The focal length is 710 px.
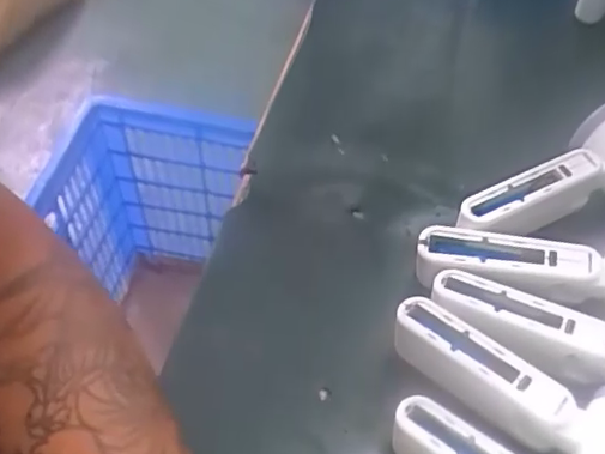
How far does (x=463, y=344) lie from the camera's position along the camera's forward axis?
373mm

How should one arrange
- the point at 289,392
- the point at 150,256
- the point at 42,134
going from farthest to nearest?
the point at 42,134 > the point at 150,256 > the point at 289,392

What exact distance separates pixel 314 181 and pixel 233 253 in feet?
0.252

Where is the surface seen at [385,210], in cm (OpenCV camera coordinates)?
(5.4, -1.1, 46.7)

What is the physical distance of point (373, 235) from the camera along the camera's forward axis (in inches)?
18.18

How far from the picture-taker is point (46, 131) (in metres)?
1.346

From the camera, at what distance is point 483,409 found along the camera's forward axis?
1.233 ft

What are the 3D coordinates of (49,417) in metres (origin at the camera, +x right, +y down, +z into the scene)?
(-0.109, 0.082, 0.309)

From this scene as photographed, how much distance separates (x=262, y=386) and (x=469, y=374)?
11.5 centimetres

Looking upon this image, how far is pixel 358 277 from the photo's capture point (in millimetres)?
447

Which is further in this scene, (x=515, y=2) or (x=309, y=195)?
(x=515, y=2)

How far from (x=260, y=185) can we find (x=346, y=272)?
8.6 cm

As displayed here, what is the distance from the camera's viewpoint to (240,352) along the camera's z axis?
0.415 m

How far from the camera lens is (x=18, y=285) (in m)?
0.330

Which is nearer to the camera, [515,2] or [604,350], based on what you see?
[604,350]

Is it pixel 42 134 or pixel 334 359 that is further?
pixel 42 134

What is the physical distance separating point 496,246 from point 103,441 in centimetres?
23.8

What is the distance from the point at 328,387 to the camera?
400 millimetres

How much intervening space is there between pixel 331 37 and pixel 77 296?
0.272 metres

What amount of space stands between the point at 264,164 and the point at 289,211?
0.129 ft

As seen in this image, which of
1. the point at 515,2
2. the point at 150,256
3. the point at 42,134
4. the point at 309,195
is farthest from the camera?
the point at 42,134

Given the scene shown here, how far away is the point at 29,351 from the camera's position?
12.57 inches

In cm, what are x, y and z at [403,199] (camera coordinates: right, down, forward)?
(6.7, -1.8, 47.2)
